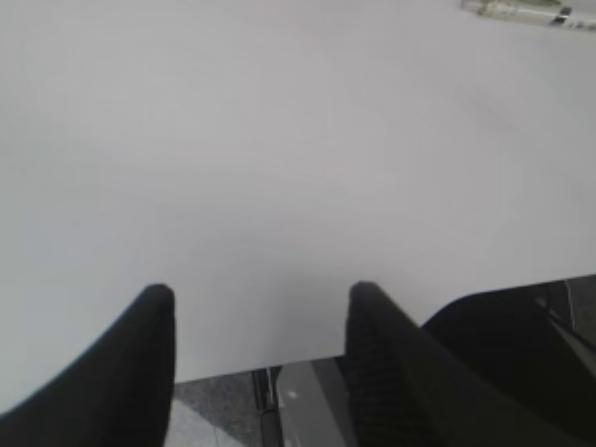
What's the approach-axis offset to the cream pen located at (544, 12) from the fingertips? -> Around 253mm
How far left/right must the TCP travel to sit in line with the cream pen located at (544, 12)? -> Right 168mm
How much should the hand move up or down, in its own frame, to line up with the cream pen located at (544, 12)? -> Up 38mm
